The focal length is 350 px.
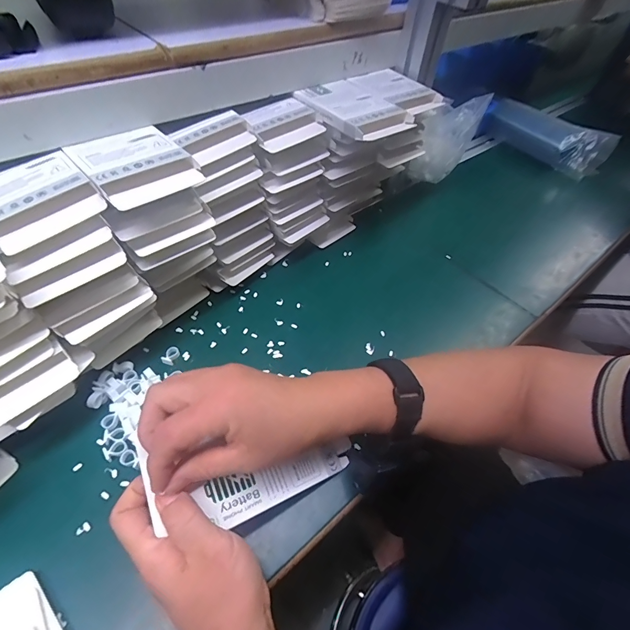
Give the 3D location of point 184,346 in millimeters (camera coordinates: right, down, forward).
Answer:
(-143, 35, 385)

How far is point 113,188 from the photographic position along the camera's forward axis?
266mm

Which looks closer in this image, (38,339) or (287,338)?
(38,339)

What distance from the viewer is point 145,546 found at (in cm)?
21.9

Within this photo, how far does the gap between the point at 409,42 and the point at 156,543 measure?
0.57 meters

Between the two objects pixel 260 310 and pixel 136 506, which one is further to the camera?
pixel 260 310

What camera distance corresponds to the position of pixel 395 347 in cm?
40.6

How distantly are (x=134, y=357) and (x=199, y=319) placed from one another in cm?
7.8

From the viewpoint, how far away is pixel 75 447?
31.1 centimetres

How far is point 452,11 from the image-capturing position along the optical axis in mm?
384

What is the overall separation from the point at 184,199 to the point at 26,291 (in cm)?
14.0

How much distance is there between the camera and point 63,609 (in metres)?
0.25

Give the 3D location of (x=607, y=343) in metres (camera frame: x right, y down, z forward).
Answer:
(0.683, 0.067, 0.816)

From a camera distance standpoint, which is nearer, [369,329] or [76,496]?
[76,496]

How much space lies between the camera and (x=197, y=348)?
0.38 metres

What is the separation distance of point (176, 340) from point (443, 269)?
0.36 meters

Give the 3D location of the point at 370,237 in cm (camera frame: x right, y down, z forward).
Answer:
(8.3, -11.6, 52.3)

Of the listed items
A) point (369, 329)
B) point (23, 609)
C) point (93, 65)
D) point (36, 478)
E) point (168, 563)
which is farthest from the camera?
point (369, 329)

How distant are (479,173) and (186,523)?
864 mm

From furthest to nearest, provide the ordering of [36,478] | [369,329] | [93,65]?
[369,329]
[36,478]
[93,65]

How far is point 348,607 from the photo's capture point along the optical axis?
2.502 ft

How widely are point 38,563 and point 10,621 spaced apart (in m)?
0.03

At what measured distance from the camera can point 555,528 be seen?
0.23 metres
